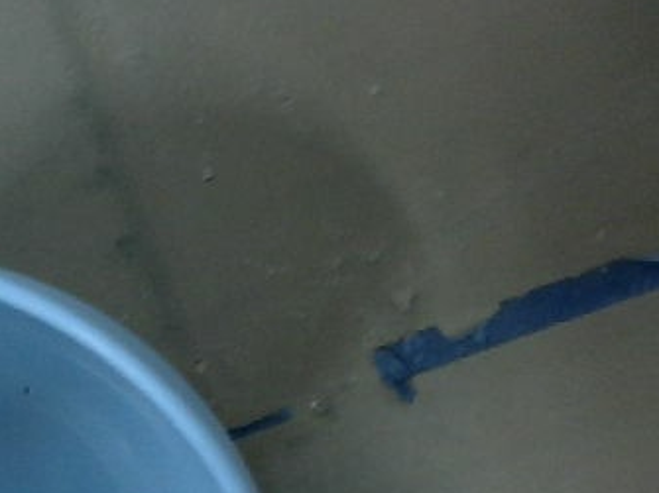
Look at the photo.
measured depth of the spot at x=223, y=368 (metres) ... 0.229
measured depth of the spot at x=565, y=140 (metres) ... 0.231
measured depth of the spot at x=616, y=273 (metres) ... 0.233
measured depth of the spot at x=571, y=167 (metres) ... 0.232
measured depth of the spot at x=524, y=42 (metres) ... 0.230
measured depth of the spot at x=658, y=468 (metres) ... 0.236
